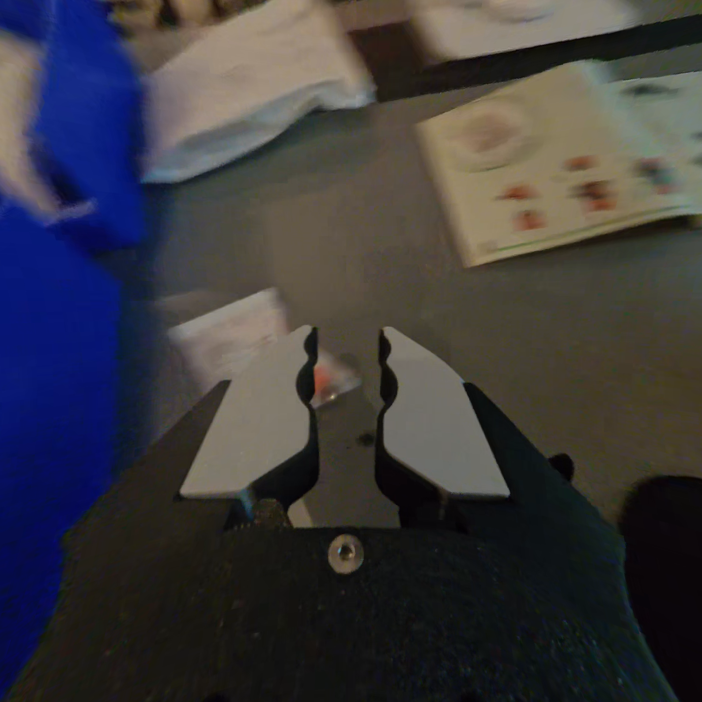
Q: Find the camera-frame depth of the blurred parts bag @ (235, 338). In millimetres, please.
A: 206 mm
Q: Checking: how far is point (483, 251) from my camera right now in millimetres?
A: 239 mm
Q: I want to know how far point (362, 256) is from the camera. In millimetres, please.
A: 248 mm
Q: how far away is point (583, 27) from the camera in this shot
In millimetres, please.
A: 331 mm
